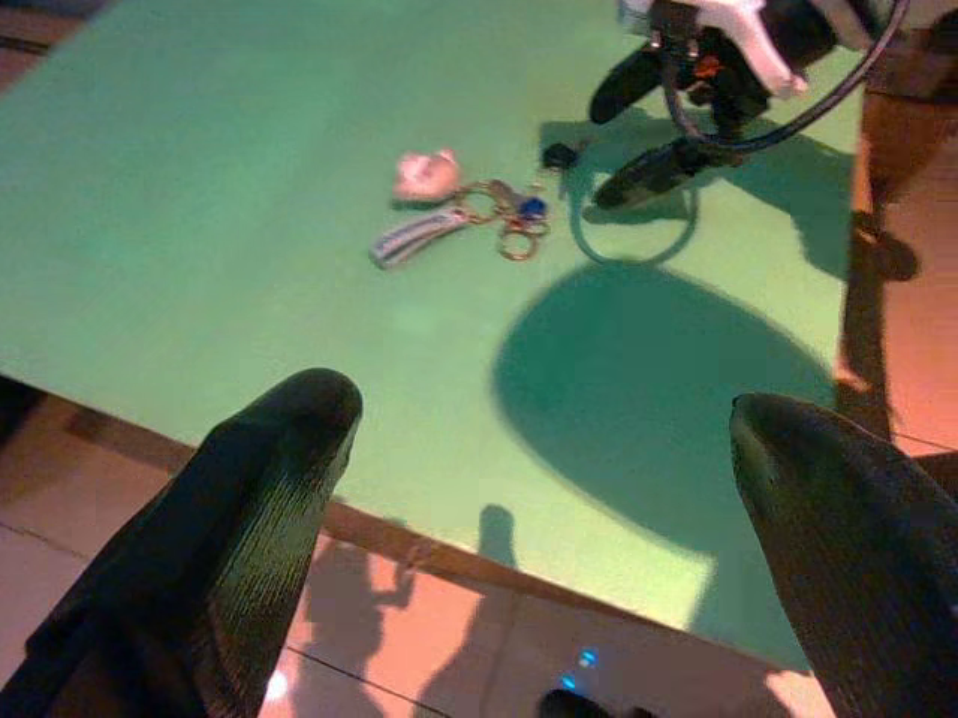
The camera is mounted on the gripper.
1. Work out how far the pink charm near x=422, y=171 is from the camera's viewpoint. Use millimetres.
379 mm
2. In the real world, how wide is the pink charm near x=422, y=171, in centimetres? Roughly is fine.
4 cm
